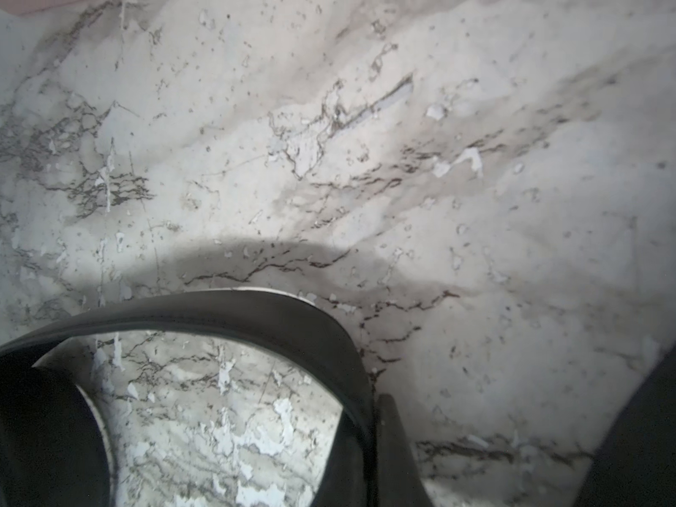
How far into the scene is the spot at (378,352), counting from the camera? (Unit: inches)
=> ~4.1in
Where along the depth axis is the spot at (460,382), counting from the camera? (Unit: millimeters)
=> ~93mm
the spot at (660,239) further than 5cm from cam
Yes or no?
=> yes
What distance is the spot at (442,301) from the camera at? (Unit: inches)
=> ~3.8in
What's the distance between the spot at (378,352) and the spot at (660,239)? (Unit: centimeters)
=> ~9.0cm
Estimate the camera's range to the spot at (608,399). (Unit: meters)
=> ~0.077m
